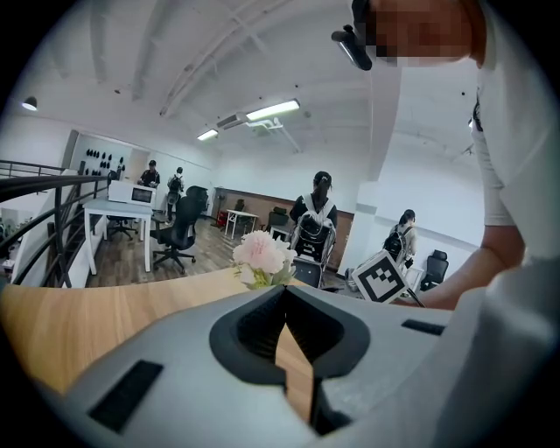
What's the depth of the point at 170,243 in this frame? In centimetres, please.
131 cm
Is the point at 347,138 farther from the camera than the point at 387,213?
Yes
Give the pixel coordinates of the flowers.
260,255
